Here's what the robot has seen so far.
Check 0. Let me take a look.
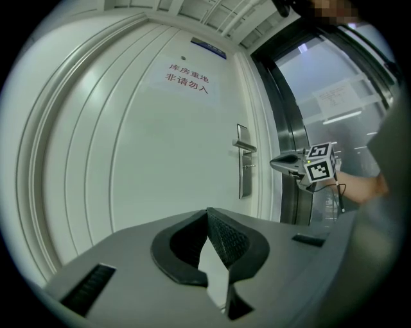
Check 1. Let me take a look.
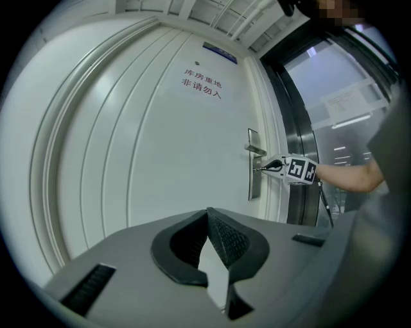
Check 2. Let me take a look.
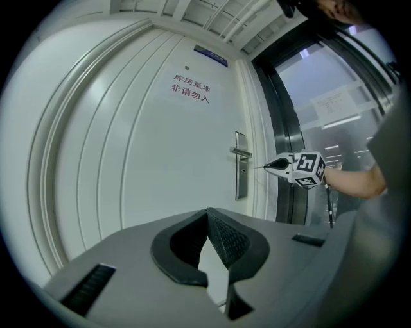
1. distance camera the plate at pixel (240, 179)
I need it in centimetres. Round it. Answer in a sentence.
The camera sees the plate at pixel (240, 179) at a depth of 43 centimetres.
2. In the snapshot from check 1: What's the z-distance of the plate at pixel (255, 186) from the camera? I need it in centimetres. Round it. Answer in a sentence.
From the lens, the plate at pixel (255, 186) is about 39 centimetres away.
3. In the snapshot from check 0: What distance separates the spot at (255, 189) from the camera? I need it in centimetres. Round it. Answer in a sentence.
Looking through the camera, the spot at (255, 189) is about 40 centimetres away.
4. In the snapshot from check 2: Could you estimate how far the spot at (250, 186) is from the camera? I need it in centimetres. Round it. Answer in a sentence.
The estimated depth of the spot at (250, 186) from the camera is 45 centimetres.
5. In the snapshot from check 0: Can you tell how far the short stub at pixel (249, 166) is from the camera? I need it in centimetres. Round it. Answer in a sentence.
The distance from the camera to the short stub at pixel (249, 166) is 41 centimetres.
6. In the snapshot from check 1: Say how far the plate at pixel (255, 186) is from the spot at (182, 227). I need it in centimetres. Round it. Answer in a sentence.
Measured point to point, the plate at pixel (255, 186) and the spot at (182, 227) are 40 centimetres apart.
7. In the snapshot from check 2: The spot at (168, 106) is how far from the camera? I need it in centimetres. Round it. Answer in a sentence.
Measured from the camera, the spot at (168, 106) is 32 centimetres away.
